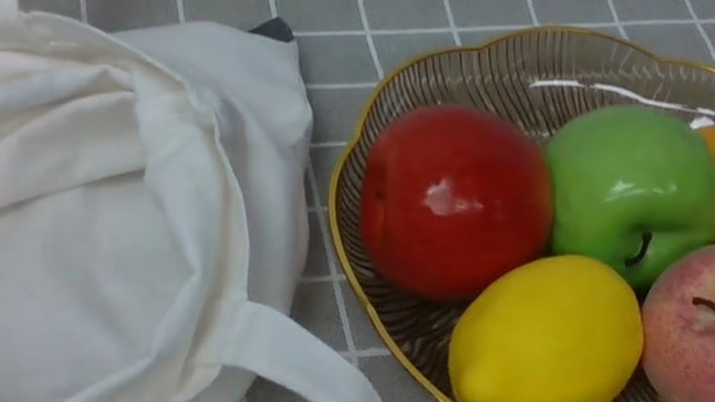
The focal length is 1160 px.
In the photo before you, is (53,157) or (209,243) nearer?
(209,243)

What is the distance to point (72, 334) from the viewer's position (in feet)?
1.486

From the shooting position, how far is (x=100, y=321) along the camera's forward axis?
1.506 ft

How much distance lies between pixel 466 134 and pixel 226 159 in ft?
0.320

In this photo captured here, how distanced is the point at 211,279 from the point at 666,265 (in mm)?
195

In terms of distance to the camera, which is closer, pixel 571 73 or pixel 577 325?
pixel 577 325

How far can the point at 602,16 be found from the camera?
0.652 meters

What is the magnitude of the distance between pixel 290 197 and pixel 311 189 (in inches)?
3.36

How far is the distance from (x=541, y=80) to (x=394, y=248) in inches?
6.32

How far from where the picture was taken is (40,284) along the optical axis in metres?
0.467

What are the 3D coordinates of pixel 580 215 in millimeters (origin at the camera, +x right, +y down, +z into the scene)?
(89, 6, 461)

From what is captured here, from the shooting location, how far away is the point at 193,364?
376mm

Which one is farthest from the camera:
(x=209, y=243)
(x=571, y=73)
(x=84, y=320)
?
(x=571, y=73)

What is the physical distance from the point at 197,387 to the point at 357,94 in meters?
0.233

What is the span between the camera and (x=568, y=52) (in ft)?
1.870

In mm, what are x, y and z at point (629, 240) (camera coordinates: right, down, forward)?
(109, 16, 462)

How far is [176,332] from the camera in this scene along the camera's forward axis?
371mm

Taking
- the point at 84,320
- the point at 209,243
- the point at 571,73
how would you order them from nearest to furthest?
the point at 209,243
the point at 84,320
the point at 571,73

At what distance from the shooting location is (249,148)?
1.431 ft

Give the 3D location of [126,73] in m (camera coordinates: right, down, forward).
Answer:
(-0.087, -0.048, 0.441)

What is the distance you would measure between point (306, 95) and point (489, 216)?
0.157m

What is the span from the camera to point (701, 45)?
0.644m

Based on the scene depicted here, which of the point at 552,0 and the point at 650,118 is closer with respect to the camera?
the point at 650,118
